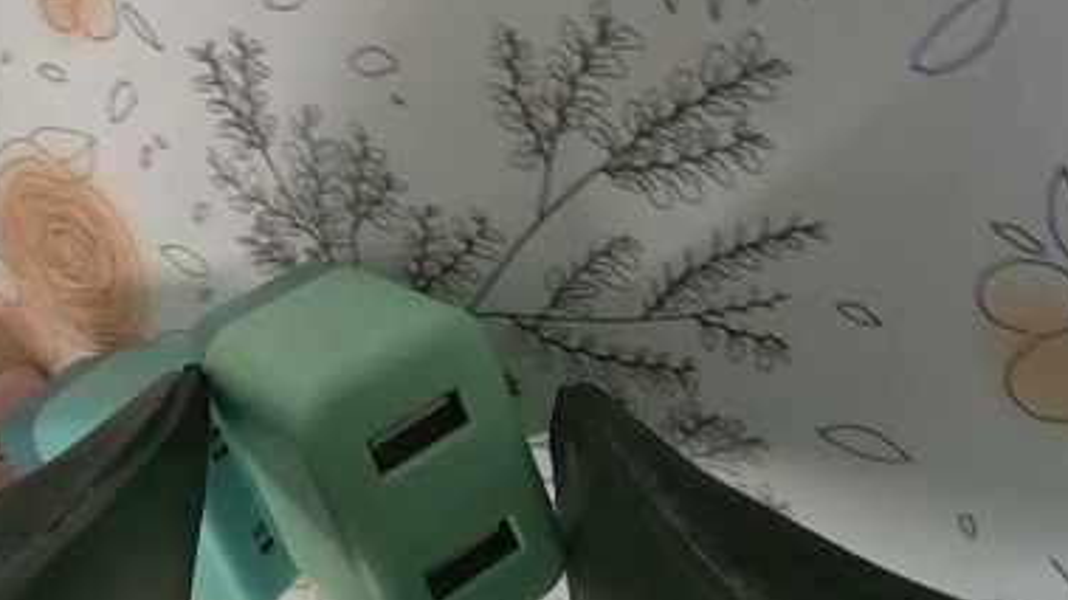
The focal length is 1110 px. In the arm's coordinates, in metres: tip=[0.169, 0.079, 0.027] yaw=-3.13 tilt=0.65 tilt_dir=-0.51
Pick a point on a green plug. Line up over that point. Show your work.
Green plug: at (381, 457)
Going straight down, the gripper lands at: (378, 399)
Offset right in the picture ≈ 0.012 m
Offset up in the picture ≈ 0.009 m, ignoring height (the point only appears below the landing spot because of the viewpoint)
Picture right, in the arm's axes = (cos(yaw), sin(yaw)) = (cos(-3.13), sin(-3.13)) = (-1.000, -0.012)
Picture up, in the arm's axes = (-sin(yaw), cos(yaw)) = (0.012, -1.000)
Move = offset right × picture right + offset up × picture up = 0.012 × (-1.000, -0.012) + 0.009 × (0.012, -1.000) = (-0.012, -0.009) m
Goal = tip + move = (0.169, 0.079) + (-0.012, -0.009) = (0.157, 0.070) m
Distance to move = √((-0.012)² + (-0.009)²) = 0.015 m
Lined up before the move (within 0.02 m)? 0.015 < 0.02, so yes
